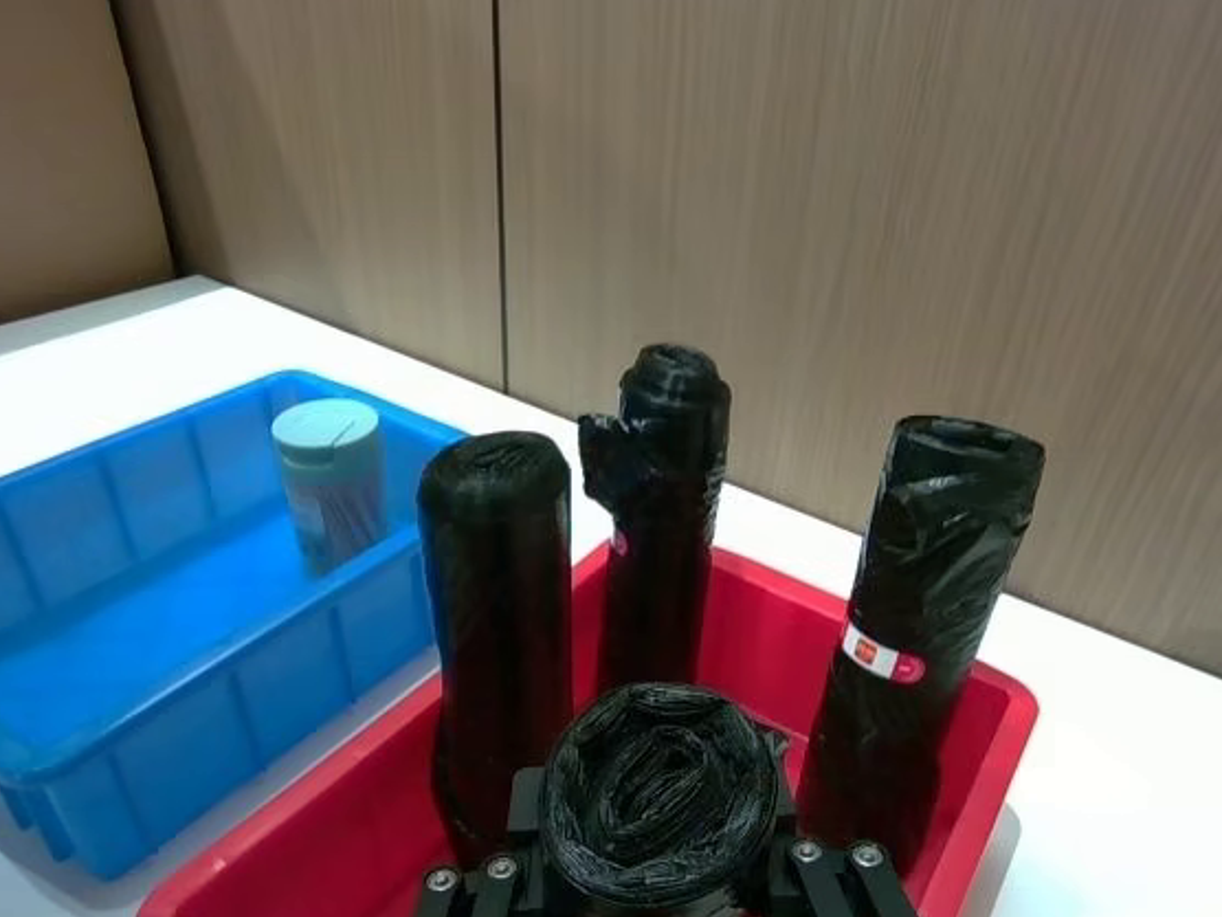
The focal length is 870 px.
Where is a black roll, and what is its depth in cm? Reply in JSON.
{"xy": [493, 493], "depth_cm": 22.3}
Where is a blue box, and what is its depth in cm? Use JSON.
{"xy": [137, 643], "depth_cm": 39.7}
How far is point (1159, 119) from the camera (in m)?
0.342
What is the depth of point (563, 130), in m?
0.507
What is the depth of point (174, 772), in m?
0.301
